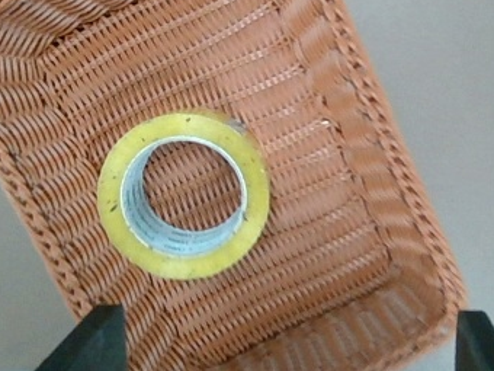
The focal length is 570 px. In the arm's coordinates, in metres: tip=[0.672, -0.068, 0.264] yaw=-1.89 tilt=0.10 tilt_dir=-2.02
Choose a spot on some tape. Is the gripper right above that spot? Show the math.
Tape: pixel (118, 192)
Where the gripper would land: (279, 175)
Gap right in the image ~ -0.107 m
Gap up in the image ~ 0.002 m
Image right, in the arm's axes = (cos(yaw), sin(yaw)) = (cos(-1.89), sin(-1.89)) = (-0.314, -0.949)
Image up, in the arm's axes = (-sin(yaw), cos(yaw)) = (0.949, -0.314)
Move = gap right * image right + gap up * image up = -0.107 * (-0.314, -0.949) + 0.002 * (0.949, -0.314) = (0.035, 0.101) m
Target = tip + move = (0.672, -0.068) + (0.035, 0.101) = (0.707, 0.033) m
Distance to move = sqrt(0.035**2 + 0.101**2) = 0.107 m
Lined up (within 0.02 m)? 0.107 >= 0.02, so no
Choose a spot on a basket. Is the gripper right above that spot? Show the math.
Basket: pixel (337, 18)
Where the gripper would land: (279, 175)
Gap right in the image ~ 0.040 m
Gap up in the image ~ 0.112 m
Image right, in the arm's axes = (cos(yaw), sin(yaw)) = (cos(-1.89), sin(-1.89)) = (-0.314, -0.949)
Image up, in the arm's axes = (-sin(yaw), cos(yaw)) = (0.949, -0.314)
Move = gap right * image right + gap up * image up = 0.040 * (-0.314, -0.949) + 0.112 * (0.949, -0.314) = (0.094, -0.073) m
Target = tip + move = (0.672, -0.068) + (0.094, -0.073) = (0.766, -0.141) m
Distance to move = sqrt(0.094**2 + (-0.073)**2) = 0.119 m
Lined up (within 0.02 m)? 0.119 >= 0.02, so no
